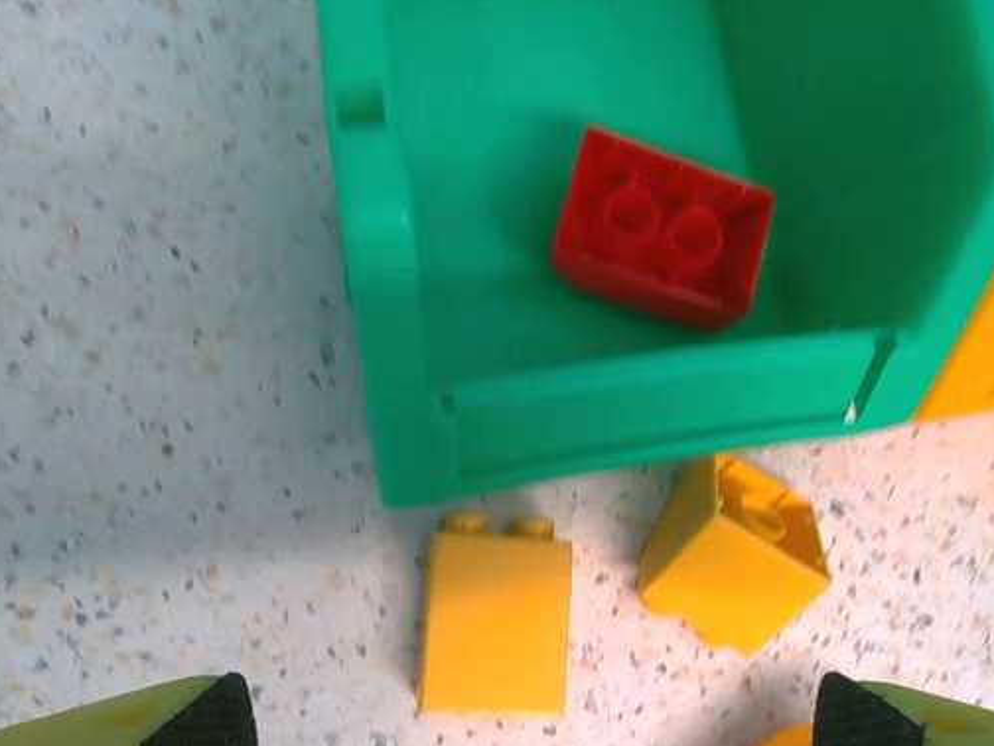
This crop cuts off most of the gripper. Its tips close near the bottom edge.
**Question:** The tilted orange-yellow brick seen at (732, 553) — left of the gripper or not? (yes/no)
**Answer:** No

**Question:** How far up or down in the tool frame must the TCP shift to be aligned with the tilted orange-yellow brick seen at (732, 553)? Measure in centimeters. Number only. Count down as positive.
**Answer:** 2.5

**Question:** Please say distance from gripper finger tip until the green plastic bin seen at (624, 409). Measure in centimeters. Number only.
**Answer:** 7.3

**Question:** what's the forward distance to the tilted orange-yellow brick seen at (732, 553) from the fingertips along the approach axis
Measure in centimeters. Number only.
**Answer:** 7.0

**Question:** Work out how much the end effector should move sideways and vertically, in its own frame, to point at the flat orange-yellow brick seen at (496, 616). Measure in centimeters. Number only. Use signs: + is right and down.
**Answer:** (-0.9, 3.7)

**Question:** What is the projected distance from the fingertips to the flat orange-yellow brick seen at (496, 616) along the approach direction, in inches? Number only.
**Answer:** 2.5

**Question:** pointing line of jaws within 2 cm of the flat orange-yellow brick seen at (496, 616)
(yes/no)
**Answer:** No

